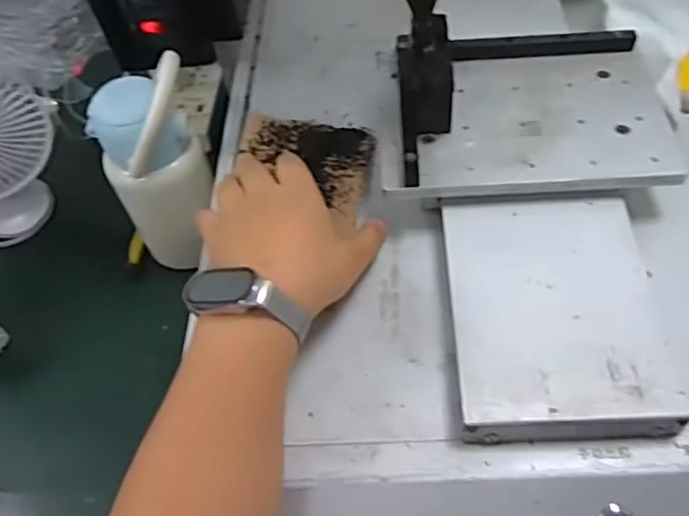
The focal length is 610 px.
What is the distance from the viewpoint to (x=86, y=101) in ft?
1.638

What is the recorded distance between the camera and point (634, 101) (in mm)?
420

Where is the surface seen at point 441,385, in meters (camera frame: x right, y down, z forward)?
(0.058, 0.076, 0.352)

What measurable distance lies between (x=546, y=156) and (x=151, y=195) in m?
0.334

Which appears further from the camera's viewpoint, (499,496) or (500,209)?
(500,209)

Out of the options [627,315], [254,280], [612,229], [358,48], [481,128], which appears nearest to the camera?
[254,280]

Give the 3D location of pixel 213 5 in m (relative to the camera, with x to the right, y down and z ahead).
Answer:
(-0.110, -0.217, 0.546)

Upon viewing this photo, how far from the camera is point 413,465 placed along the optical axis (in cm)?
32.6

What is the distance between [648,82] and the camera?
43.1 centimetres

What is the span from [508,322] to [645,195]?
6.27 inches

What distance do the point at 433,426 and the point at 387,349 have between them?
0.056m

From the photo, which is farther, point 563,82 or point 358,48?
point 358,48

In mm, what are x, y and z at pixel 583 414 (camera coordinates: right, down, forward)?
(128, 83, 311)

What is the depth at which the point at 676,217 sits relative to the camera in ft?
1.321

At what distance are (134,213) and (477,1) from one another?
14.19 inches

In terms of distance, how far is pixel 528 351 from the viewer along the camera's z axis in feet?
1.104

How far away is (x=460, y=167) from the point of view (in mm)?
399

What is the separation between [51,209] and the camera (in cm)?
68.0

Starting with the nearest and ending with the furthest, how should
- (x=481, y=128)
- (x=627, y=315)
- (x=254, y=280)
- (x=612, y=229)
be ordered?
(x=254, y=280)
(x=627, y=315)
(x=612, y=229)
(x=481, y=128)

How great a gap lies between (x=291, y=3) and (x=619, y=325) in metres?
0.445

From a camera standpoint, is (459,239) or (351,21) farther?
(351,21)

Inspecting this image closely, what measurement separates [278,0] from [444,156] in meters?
0.304

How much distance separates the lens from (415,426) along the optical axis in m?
0.339
